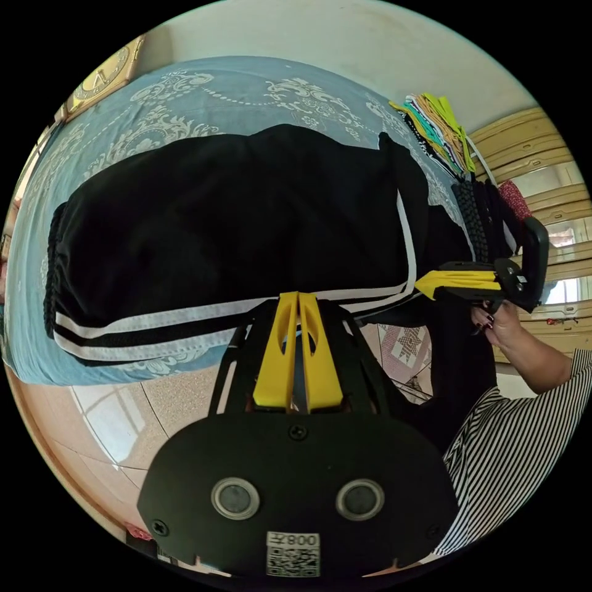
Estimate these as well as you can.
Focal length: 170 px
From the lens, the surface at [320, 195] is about 298 mm away.
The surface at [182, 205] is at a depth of 224 mm.
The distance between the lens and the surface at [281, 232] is 275 mm.
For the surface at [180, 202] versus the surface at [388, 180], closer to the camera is the surface at [180, 202].
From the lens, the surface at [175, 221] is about 219 mm away.
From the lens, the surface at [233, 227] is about 251 mm away.
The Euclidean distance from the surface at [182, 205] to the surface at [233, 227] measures 102 mm.
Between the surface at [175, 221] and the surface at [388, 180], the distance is 487 mm.
